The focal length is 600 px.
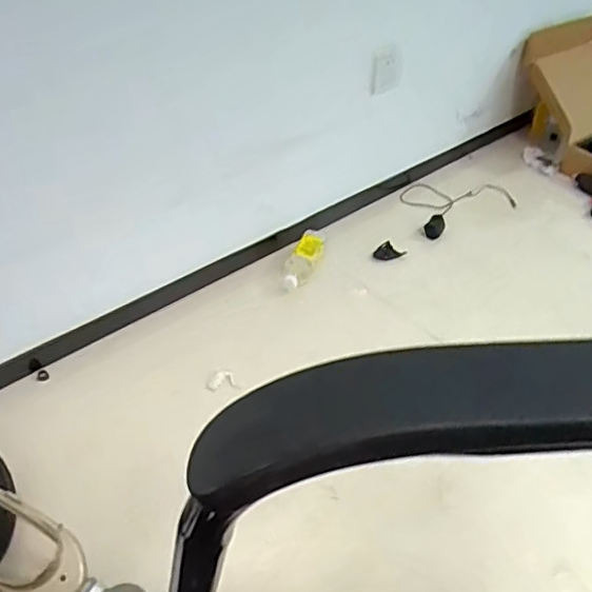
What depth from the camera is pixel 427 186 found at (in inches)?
59.92

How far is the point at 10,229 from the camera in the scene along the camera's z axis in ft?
2.869

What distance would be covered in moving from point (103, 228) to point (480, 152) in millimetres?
1162

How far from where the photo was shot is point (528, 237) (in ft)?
4.893

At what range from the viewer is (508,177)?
1.617 meters

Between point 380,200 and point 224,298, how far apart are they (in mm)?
503

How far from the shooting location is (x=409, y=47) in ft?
4.232

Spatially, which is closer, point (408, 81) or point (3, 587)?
point (3, 587)

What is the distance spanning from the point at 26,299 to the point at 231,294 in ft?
1.318

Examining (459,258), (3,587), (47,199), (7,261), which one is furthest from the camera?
(459,258)

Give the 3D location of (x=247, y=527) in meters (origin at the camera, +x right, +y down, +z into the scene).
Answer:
(-0.064, 0.302, 0.780)

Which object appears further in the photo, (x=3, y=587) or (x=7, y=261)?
(x=7, y=261)

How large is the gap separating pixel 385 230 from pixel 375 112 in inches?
10.53

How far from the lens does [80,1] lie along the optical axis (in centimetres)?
44.2

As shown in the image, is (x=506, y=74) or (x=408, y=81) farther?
(x=506, y=74)

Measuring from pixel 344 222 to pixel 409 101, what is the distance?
31.7 cm

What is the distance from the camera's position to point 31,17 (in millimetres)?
411

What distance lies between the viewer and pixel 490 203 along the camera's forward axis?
1.532 meters

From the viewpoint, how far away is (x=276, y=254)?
1.334 m

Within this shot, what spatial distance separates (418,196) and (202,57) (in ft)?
2.713

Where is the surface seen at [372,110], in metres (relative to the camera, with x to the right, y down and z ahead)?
(0.169, -0.412, 1.321)

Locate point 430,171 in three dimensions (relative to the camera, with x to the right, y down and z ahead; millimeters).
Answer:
(352, -327, 1564)

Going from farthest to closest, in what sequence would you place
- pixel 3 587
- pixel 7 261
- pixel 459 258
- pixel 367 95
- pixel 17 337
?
pixel 459 258 → pixel 367 95 → pixel 17 337 → pixel 7 261 → pixel 3 587
